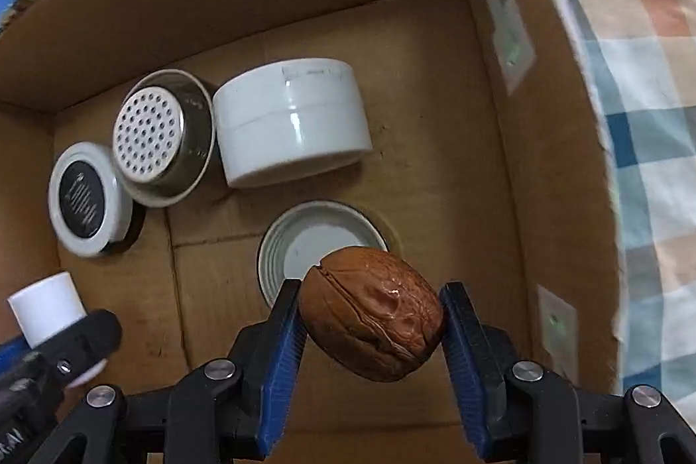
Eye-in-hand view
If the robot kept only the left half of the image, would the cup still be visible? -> yes
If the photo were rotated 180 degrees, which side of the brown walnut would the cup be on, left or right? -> right
